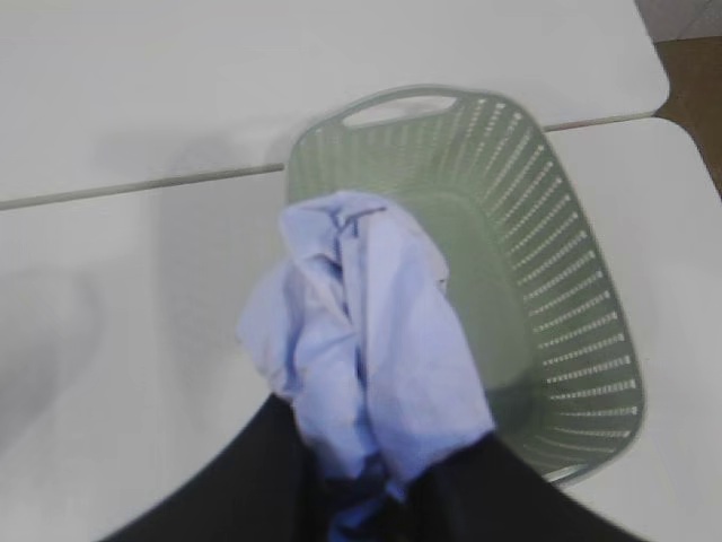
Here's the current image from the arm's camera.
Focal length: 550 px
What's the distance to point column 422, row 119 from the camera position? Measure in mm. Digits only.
326
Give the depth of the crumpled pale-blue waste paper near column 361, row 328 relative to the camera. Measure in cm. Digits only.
9.8
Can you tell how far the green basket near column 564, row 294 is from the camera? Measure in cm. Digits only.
31.8
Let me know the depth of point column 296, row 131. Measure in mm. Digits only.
408
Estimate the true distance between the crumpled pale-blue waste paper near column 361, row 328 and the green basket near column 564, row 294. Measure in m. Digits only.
0.249
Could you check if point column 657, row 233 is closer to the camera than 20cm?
no
